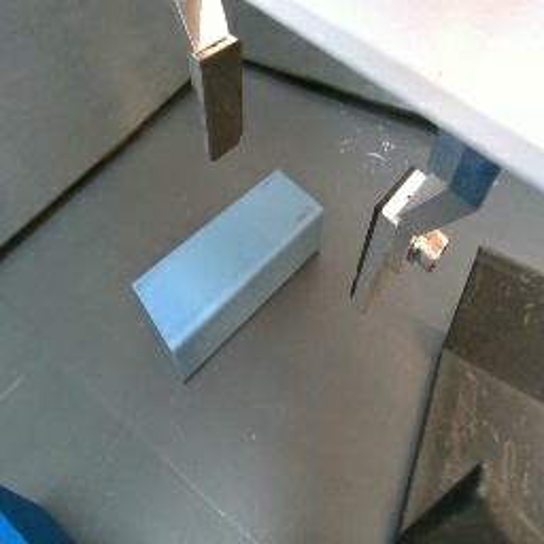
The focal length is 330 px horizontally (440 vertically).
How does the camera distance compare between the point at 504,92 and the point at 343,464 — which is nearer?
the point at 504,92

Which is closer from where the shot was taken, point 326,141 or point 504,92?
point 504,92

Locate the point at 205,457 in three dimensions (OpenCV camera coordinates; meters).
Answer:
(-0.027, 0.062, 0.148)

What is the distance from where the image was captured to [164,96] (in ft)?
0.938

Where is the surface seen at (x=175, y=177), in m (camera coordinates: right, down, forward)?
(-0.067, -0.054, 0.247)

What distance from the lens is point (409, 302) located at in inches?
7.25

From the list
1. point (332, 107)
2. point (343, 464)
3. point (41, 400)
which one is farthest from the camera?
point (332, 107)

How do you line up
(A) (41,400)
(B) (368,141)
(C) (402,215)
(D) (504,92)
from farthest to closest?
(B) (368,141), (A) (41,400), (C) (402,215), (D) (504,92)

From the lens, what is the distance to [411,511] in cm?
12.9

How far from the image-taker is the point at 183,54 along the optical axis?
0.984 ft

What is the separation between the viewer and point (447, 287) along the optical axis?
0.617 feet

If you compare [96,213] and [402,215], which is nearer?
[402,215]

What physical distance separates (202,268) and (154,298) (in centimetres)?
2.6

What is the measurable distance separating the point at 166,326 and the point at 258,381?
0.160 ft

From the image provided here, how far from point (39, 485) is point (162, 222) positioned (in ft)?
0.420

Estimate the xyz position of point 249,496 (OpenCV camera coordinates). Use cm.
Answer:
(-0.7, 7.0, 14.0)

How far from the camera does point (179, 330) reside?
0.494ft

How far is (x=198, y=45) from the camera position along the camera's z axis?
135 millimetres

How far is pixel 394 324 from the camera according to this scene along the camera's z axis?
178 mm

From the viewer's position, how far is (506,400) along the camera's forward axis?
0.486 feet

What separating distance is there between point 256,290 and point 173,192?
102 millimetres

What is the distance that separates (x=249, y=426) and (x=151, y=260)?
102 millimetres

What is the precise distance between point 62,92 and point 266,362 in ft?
0.681
